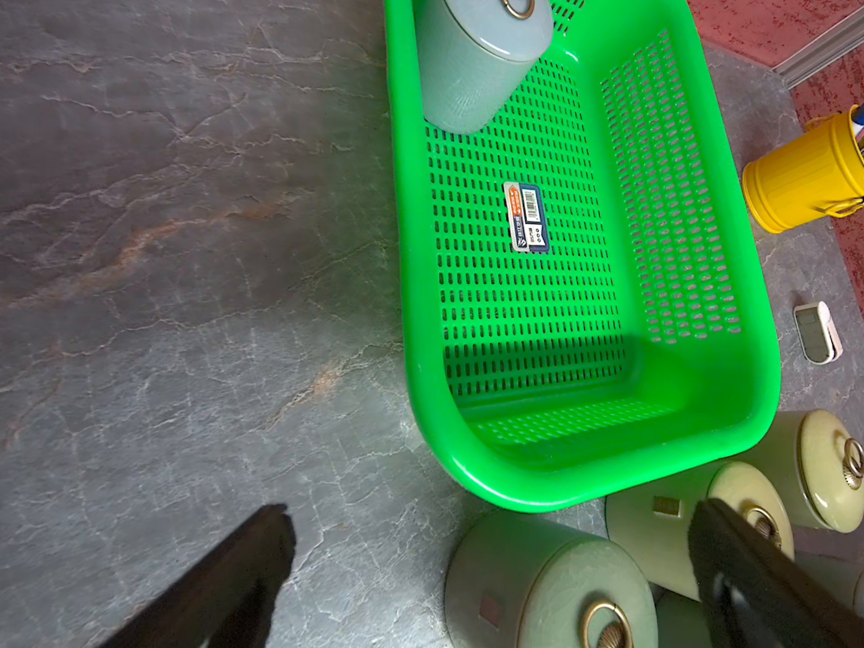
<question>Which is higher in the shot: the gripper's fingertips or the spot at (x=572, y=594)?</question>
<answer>the gripper's fingertips</answer>
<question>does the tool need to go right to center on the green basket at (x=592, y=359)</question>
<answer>yes</answer>
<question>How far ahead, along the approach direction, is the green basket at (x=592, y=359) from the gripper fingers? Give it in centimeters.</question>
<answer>20.8 cm</answer>
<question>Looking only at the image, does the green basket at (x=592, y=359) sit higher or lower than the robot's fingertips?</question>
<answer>higher</answer>
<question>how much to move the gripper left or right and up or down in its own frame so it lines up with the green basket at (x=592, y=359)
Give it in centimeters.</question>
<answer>right: 8.1 cm and down: 11.0 cm</answer>
